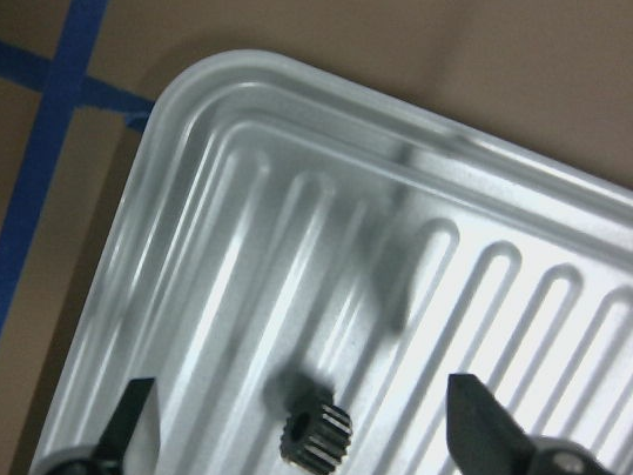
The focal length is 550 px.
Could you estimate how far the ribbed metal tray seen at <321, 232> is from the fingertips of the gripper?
I estimate 48 millimeters.
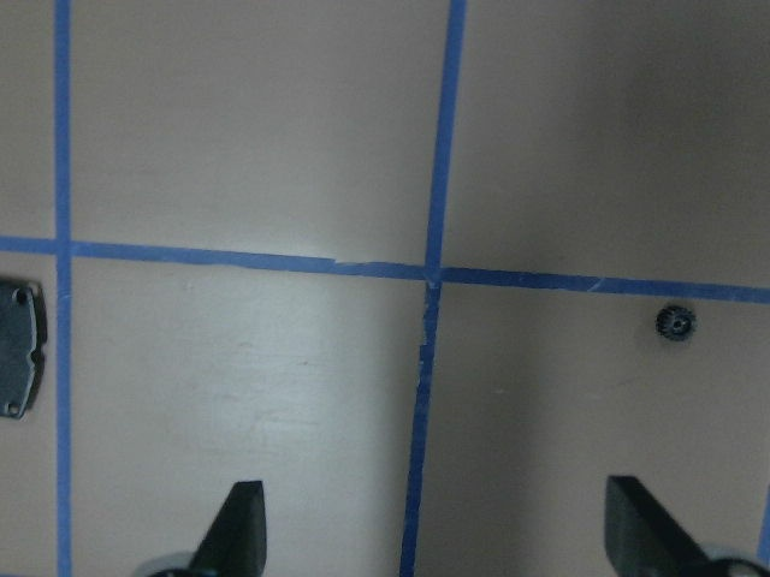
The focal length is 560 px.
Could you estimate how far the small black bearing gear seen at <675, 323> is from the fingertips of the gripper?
I estimate 258 millimeters.
